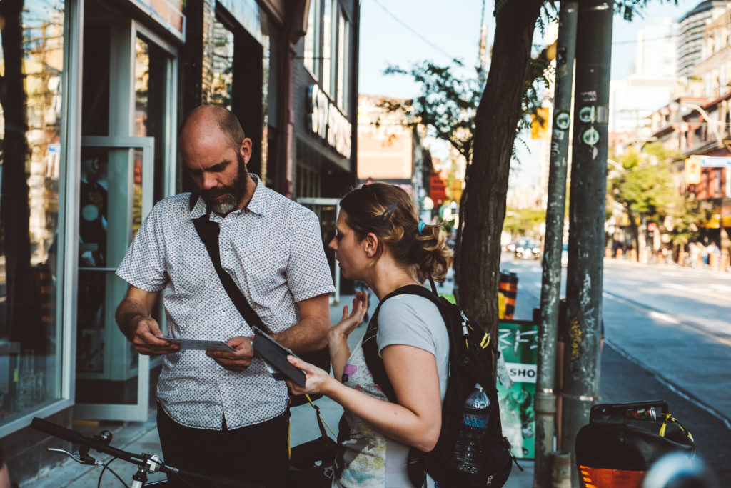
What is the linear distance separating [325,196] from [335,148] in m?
3.49

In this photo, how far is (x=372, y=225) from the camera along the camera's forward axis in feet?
6.52

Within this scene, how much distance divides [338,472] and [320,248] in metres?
0.78

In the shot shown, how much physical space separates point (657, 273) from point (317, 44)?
95.9 ft

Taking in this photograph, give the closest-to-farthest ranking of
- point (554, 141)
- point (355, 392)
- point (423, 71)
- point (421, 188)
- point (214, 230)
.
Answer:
1. point (355, 392)
2. point (214, 230)
3. point (554, 141)
4. point (423, 71)
5. point (421, 188)

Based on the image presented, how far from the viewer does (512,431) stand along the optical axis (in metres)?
5.67

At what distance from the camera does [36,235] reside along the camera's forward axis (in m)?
5.12

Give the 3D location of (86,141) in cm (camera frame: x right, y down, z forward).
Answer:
(-252, -93, 618)

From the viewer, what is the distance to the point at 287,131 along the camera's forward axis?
1127cm

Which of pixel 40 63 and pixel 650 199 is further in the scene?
pixel 650 199

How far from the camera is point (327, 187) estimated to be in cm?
1988

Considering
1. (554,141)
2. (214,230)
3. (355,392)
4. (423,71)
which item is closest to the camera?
(355,392)

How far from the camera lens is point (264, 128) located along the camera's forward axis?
938 cm

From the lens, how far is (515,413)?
18.6 ft

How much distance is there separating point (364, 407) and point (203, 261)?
0.87 meters

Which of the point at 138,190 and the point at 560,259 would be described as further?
the point at 138,190

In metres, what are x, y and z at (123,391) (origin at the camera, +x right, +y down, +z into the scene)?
(-2.25, 1.37, 6.38)

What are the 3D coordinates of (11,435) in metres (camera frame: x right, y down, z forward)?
(-2.24, 1.21, 4.32)

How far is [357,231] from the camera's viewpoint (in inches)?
79.5

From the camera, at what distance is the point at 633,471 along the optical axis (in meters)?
2.44

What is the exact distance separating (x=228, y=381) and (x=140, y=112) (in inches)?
200

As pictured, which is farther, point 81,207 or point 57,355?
point 81,207

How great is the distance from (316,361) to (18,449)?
303cm
